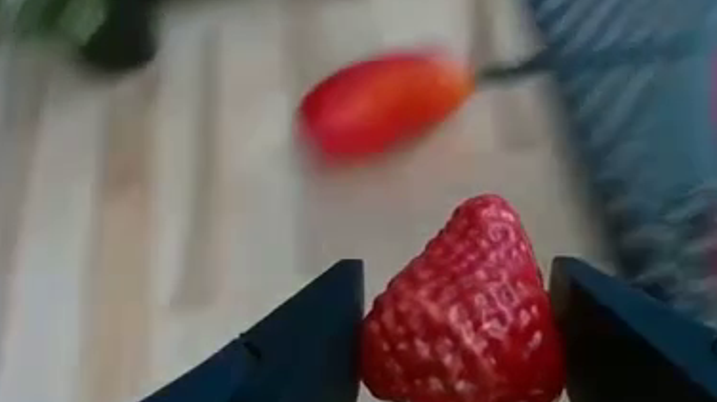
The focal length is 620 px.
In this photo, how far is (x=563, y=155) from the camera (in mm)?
414

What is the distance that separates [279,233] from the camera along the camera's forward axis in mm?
403

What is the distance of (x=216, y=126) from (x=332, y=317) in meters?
0.384

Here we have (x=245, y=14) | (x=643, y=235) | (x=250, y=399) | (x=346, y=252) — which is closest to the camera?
(x=250, y=399)

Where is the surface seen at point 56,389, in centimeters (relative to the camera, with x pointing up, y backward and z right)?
(-10.6, -36.6, -17.0)

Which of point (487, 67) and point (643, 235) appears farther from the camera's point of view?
point (487, 67)

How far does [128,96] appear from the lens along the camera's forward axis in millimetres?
469

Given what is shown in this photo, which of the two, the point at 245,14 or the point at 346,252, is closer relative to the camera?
the point at 346,252

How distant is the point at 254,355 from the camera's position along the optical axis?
7.2cm

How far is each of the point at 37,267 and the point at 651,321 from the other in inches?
15.98

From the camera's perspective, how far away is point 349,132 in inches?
15.44

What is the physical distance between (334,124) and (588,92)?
0.166 metres

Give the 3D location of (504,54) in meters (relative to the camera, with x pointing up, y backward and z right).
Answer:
(0.111, -0.462, 0.111)

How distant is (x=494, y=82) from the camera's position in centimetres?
44.9

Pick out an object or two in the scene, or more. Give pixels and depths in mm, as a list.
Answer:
- red strawberry (460, 315): 89 mm

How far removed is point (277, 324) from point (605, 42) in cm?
26.1

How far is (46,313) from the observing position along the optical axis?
0.389 m

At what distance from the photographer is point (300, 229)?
0.403 metres
